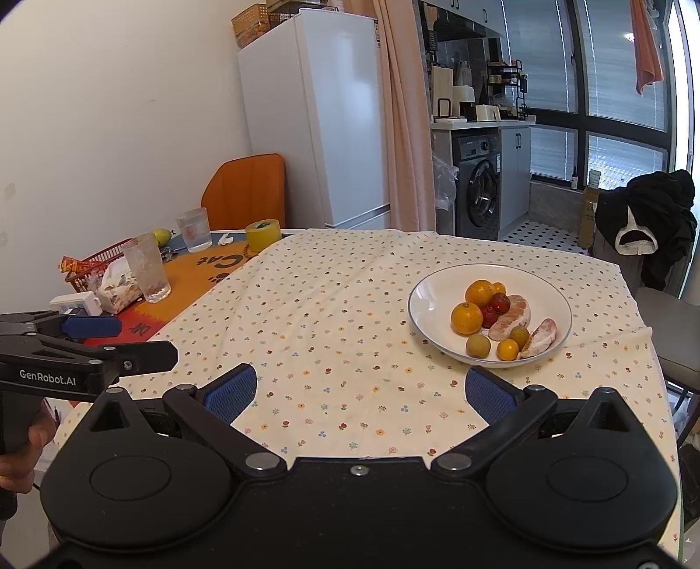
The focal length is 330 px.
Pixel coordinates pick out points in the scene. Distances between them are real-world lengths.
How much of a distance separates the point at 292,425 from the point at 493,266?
1.139 feet

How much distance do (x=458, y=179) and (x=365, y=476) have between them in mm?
1835

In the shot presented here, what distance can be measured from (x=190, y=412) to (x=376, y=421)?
0.828 ft

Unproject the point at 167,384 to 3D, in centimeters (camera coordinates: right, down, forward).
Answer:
(-25.0, 12.4, 35.8)

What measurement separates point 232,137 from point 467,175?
1.280m

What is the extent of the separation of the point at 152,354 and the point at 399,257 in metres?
0.482

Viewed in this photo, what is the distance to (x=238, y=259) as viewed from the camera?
0.687 m

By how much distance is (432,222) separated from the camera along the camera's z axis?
1517 mm

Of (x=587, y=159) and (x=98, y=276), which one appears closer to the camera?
(x=98, y=276)

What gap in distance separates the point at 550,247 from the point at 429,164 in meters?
1.359

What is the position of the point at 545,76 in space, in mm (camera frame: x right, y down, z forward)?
(1578, -1814, 2001)

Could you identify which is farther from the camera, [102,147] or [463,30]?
[463,30]

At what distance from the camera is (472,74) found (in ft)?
7.550

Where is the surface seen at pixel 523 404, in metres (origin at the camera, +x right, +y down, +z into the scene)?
(0.045, 0.031, 0.077)

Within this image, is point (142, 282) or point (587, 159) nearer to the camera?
point (142, 282)

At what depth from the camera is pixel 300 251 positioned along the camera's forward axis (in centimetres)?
66.9

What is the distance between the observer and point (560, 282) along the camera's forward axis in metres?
0.459

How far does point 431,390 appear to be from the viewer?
1.047 feet

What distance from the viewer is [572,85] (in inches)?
72.98

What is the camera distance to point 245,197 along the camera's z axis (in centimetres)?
130.5

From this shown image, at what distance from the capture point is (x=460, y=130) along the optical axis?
1596mm

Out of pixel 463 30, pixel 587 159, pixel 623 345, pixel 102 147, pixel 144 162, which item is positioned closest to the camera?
pixel 623 345

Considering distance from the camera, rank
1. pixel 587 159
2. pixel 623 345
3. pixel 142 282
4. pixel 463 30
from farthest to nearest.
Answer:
1. pixel 587 159
2. pixel 463 30
3. pixel 142 282
4. pixel 623 345
